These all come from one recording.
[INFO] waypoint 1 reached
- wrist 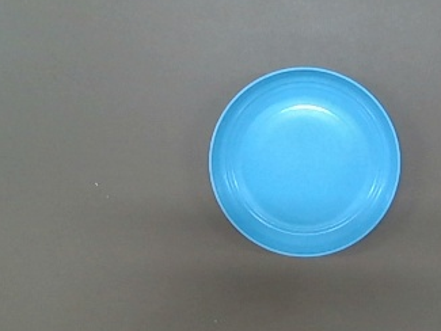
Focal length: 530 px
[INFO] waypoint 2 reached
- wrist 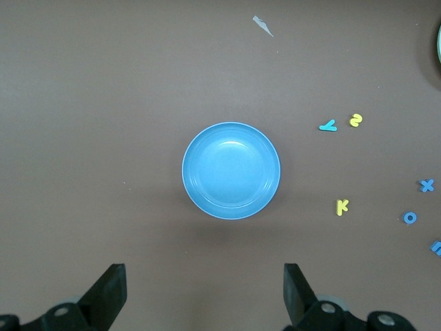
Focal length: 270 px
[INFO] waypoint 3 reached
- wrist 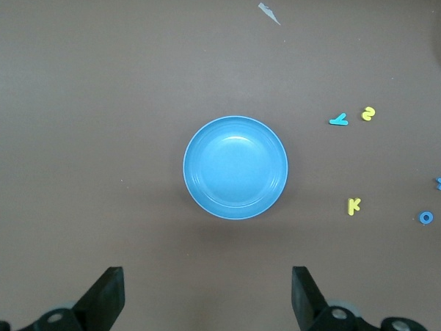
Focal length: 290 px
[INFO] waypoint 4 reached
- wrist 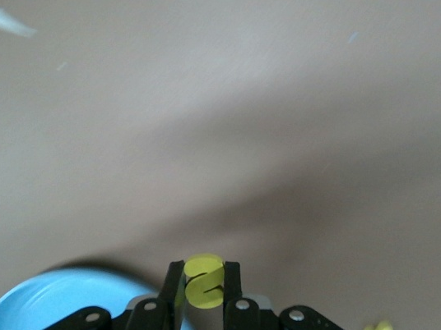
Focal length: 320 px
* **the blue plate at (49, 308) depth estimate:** 28 cm
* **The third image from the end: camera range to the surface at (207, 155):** 55 cm
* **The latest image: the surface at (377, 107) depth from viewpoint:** 23 cm
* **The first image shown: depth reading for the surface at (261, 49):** 55 cm
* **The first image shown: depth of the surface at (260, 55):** 55 cm
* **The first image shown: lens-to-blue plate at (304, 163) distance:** 55 cm
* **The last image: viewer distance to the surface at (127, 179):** 26 cm
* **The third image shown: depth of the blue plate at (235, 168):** 55 cm
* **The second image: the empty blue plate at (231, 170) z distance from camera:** 55 cm
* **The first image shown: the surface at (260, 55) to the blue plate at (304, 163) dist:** 12 cm
